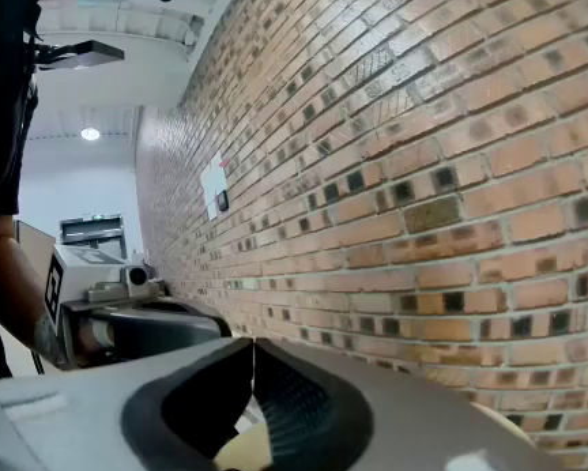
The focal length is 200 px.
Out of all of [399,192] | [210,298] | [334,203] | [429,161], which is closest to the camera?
[429,161]

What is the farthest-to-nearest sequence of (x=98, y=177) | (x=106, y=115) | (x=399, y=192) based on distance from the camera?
1. (x=98, y=177)
2. (x=106, y=115)
3. (x=399, y=192)

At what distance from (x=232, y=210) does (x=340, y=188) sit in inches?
22.85

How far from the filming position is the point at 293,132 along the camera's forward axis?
61.6 cm

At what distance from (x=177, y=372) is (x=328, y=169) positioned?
56.1cm

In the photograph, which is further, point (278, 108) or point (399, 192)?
point (278, 108)

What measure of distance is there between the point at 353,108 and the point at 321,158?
15.5 cm

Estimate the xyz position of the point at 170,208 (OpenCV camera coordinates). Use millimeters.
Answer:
(-1236, -278, 1827)

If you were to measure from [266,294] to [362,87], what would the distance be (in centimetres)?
77.5

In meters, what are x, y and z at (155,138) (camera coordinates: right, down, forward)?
(-1.731, -1.288, 2.121)

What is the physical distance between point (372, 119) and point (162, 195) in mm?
2350

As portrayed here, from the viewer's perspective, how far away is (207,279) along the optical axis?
128.7 cm

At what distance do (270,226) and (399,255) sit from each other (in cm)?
45.2

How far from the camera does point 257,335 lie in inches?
36.01

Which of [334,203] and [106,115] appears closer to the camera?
[334,203]

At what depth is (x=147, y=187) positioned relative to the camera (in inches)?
115.30

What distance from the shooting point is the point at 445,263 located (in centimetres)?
38.3

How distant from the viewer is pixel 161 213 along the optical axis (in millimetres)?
2213

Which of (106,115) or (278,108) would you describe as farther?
(106,115)

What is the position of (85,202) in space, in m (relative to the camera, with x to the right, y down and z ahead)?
(-5.669, -0.973, 3.849)

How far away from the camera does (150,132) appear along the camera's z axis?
242.8 centimetres

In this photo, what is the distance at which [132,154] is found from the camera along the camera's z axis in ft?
15.375

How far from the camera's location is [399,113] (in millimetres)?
402
